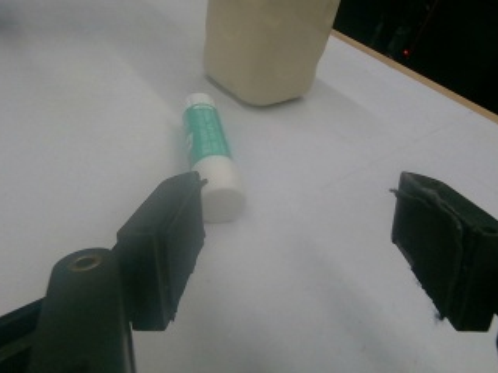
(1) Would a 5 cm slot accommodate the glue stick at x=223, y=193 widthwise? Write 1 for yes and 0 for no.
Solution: 1
